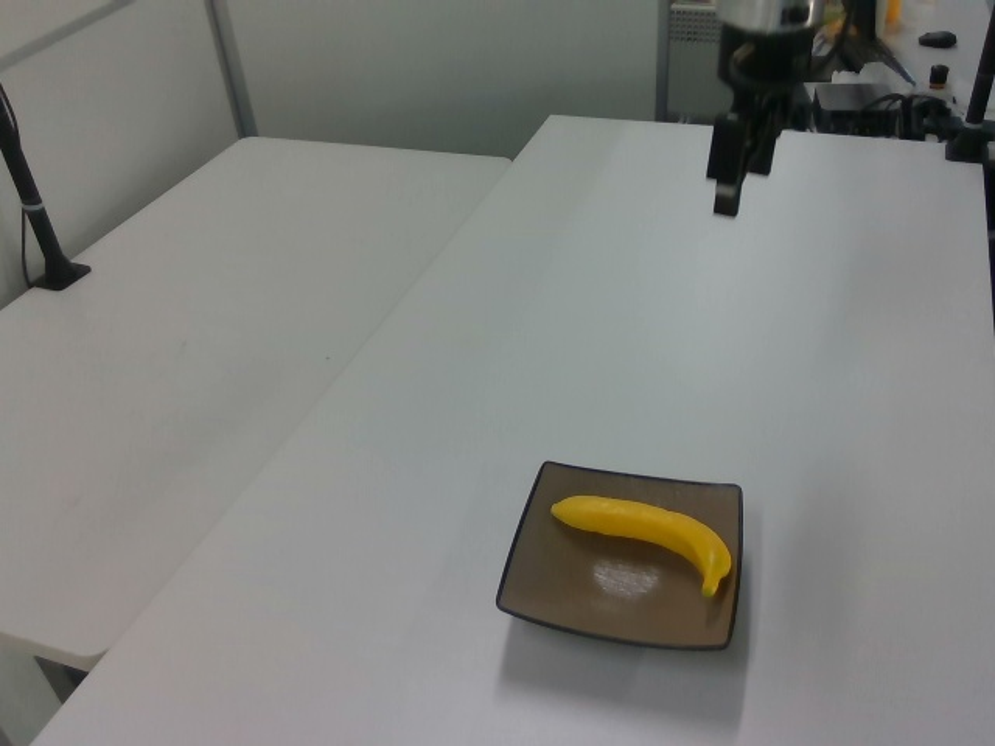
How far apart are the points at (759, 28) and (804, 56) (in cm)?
5.0
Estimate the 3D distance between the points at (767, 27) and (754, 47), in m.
0.03
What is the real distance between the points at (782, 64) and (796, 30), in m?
0.03
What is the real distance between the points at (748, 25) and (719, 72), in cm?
6.2
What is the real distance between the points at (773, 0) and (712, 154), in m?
0.13
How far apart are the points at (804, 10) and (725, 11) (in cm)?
6.4
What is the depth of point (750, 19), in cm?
76.7
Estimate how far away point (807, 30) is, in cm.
80.0
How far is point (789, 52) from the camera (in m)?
0.78
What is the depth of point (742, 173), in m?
0.84
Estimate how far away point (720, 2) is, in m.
0.79
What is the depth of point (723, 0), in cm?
78.4
